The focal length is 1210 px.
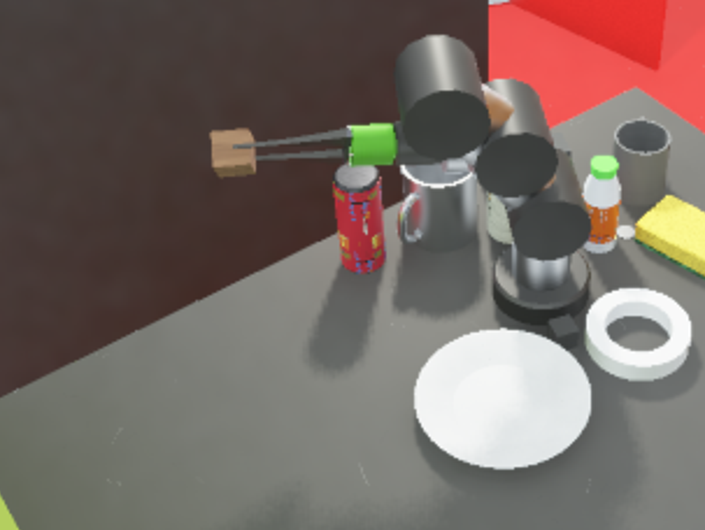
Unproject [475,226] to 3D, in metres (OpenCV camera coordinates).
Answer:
(0.150, -0.046, 1.455)

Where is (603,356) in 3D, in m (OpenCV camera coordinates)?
(0.270, 0.100, 1.286)

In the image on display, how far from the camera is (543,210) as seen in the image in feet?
4.05

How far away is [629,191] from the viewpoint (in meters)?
1.47

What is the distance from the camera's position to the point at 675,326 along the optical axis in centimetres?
130.2

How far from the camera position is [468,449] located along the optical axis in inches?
48.16

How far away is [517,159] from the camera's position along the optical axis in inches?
47.22

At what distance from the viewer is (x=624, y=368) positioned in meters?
1.28

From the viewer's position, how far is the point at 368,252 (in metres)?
1.41

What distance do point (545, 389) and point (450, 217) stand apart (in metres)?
0.24

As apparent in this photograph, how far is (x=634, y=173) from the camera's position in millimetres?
1445

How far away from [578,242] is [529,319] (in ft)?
0.39

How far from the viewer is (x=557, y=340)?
1306mm

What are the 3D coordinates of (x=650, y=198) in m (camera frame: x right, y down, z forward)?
(0.371, -0.081, 1.473)
